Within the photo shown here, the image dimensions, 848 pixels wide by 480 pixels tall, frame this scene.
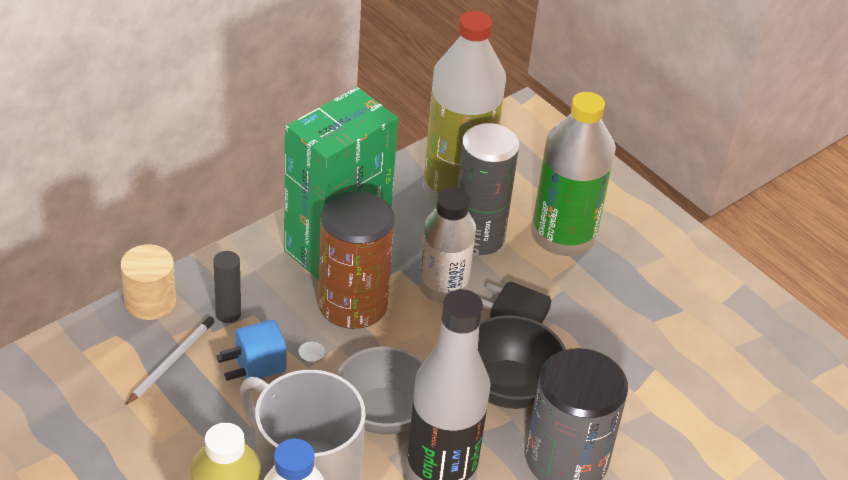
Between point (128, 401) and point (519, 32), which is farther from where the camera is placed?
point (519, 32)

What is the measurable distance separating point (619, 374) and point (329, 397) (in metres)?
0.24

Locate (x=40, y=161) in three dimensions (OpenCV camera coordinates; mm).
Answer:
(-432, -88, 1727)

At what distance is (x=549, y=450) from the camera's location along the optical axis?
128.9 centimetres

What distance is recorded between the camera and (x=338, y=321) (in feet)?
4.68

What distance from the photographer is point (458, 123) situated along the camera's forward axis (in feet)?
4.84

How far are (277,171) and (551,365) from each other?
82.6 cm

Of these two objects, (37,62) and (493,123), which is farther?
(37,62)

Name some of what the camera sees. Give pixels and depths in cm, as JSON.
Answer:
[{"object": "bowl", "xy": [515, 357], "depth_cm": 141.6}]

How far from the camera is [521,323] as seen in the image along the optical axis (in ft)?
4.62

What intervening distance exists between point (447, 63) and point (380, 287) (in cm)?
22.6

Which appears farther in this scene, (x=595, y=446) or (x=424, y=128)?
(x=424, y=128)

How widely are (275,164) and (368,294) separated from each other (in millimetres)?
643

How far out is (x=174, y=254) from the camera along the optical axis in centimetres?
198.3

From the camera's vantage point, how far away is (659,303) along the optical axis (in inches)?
58.47

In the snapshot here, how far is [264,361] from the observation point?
53.61 inches

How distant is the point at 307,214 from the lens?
143.0 centimetres

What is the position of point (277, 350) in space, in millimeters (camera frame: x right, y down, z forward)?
(-130, 98, 1360)
